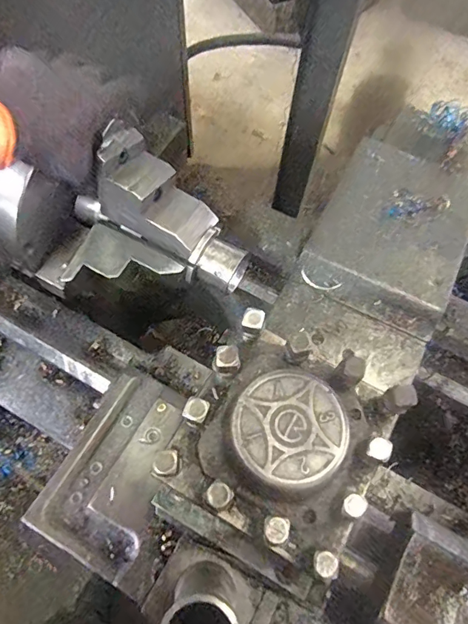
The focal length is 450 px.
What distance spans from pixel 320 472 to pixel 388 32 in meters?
2.429

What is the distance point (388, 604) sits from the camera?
0.378m

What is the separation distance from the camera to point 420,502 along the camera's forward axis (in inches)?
20.97

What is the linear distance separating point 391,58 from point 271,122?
2.392ft

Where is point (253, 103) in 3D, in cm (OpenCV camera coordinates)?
(7.8, -84.9, 184.2)

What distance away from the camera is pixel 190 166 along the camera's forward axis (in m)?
1.716

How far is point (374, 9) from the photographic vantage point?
222.7cm

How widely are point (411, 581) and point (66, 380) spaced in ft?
1.540

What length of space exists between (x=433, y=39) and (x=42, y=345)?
2.205 m

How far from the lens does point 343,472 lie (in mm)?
338

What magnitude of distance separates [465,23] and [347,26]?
1567 millimetres

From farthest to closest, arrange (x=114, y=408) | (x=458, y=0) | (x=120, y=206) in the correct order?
(x=458, y=0)
(x=114, y=408)
(x=120, y=206)

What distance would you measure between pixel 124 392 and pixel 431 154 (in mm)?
534

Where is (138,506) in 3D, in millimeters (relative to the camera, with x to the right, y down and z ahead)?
(-103, 211, 489)

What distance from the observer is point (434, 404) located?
1.932 feet

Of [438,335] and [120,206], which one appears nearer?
[120,206]

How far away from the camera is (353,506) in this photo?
314 mm

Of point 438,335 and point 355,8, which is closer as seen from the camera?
point 438,335

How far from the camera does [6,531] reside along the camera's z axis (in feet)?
4.060

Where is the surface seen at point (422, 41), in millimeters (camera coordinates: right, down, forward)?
(846, -1213, 2024)

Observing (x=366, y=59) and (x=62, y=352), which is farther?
(x=366, y=59)

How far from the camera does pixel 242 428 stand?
314mm

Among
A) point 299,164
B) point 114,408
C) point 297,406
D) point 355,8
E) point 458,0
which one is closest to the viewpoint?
point 297,406
